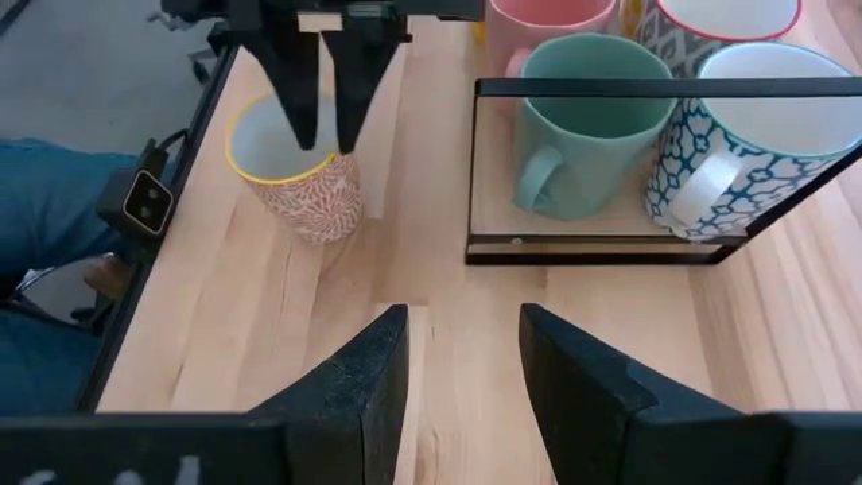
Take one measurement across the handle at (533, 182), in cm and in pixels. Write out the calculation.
True size ≈ 3.8 cm
Edge pixels: (520, 207), (553, 148)
Size in pixels = sqrt((553 - 520)^2 + (207 - 148)^2) = 68 px
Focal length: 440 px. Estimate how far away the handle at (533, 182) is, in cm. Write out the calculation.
Depth = focal length * true size / size in pixels = 440 * 3.8 / 68 = 24.6 cm
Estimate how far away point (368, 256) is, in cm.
36.7
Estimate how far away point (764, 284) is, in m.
0.336
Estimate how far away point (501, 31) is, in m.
0.294
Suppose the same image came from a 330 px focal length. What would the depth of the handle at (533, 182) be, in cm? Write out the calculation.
Depth = focal length * true size / size in pixels = 330 * 3.8 / 68 = 18.4 cm
